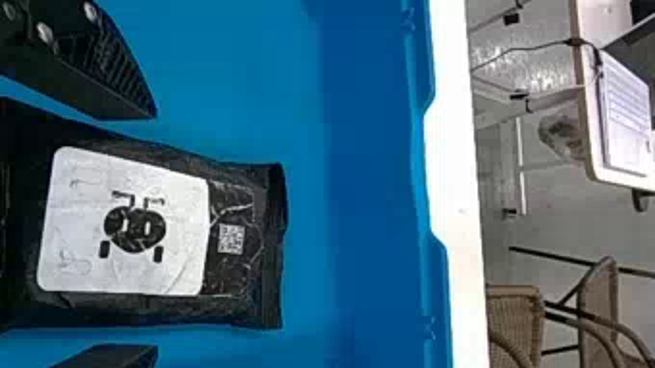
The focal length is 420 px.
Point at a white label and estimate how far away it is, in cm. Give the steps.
Location: (126, 232)
Edges: (46, 217), (207, 238)
Apparent size = sqrt((207 - 46)^2 + (238 - 217)^2) = 162 px
Physical size ≈ 6.4 cm
Distance = focal length * physical size / apparent size = 420 * 6.4 / 162 = 16.6 cm
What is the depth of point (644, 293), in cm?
366.3
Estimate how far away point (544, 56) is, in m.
2.451
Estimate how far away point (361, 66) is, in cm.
26.8
